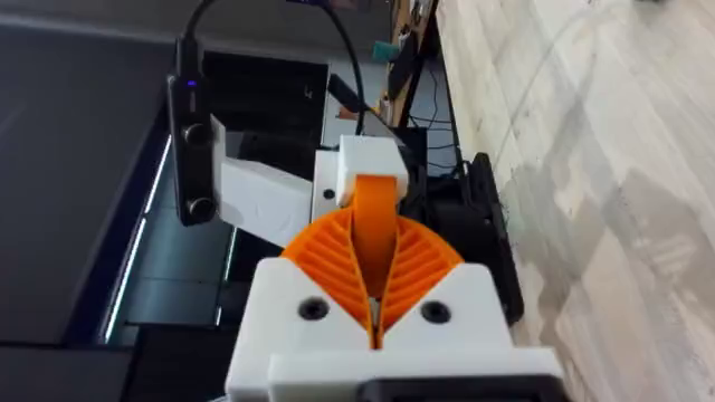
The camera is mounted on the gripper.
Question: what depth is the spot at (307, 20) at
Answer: Somewhere near 2.08 metres.

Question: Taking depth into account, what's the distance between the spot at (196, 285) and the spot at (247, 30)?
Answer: Around 1.95 metres, point to point.

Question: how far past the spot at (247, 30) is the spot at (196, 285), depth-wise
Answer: Looks like 0.96 metres.

